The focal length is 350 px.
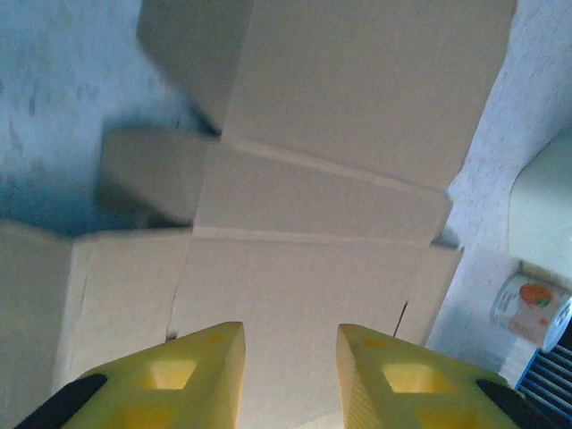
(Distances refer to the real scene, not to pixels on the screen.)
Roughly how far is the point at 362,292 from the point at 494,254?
0.733 ft

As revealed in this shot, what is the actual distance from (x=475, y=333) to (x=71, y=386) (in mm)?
480

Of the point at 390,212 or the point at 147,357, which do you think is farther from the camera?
the point at 390,212

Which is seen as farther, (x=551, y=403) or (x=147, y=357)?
(x=551, y=403)

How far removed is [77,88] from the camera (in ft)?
0.394

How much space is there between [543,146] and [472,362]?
0.949 feet

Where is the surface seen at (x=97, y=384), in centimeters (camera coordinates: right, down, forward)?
(-3.3, 3.0, 6.1)

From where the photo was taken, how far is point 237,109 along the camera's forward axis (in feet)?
0.516

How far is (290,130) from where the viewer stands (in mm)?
178

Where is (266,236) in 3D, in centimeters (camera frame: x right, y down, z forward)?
(-1.0, 1.2, 19.0)

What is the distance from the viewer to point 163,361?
70mm

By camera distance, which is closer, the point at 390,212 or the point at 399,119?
the point at 399,119

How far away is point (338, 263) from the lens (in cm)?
23.2

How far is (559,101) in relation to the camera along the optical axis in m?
0.368

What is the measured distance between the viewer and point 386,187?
0.782ft

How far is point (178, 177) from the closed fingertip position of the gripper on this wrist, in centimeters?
9.0

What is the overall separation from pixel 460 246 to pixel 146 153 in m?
0.301

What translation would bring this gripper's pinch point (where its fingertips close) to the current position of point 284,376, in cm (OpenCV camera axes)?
(-0.2, 7.6, 14.2)

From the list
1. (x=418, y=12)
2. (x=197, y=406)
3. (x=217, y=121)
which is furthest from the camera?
(x=418, y=12)

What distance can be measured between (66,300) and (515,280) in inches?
19.27

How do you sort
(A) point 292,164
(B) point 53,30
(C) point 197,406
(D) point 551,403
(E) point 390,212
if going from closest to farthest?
(C) point 197,406 < (B) point 53,30 < (A) point 292,164 < (E) point 390,212 < (D) point 551,403

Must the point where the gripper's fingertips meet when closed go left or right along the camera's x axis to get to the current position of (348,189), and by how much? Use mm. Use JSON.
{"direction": "right", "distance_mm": 37}

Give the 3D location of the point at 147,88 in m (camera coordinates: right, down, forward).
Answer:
(-0.053, -0.048, 0.133)

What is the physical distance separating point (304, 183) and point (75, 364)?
0.134 meters

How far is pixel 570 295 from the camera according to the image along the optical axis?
40.5cm

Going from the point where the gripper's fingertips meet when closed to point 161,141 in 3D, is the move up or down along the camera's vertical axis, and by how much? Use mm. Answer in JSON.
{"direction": "up", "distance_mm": 64}

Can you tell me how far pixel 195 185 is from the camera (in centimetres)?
15.7
